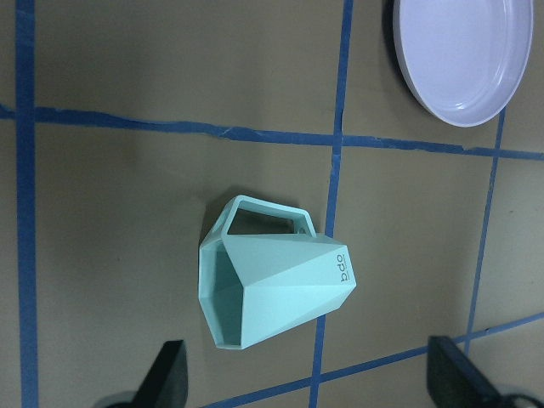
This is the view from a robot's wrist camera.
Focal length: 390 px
(1) Can you see whether pixel x=5, y=116 or pixel x=168, y=37 is farther from the camera?
Solution: pixel x=168, y=37
(2) Can you see whether pixel x=134, y=276 or pixel x=48, y=45 is farther from the camera?
Solution: pixel x=134, y=276
(3) Can you see whether pixel x=30, y=29 or pixel x=381, y=388 is farther from the camera?
Solution: pixel x=381, y=388
(4) Depth to pixel x=405, y=297, please.
Solution: 442 millimeters
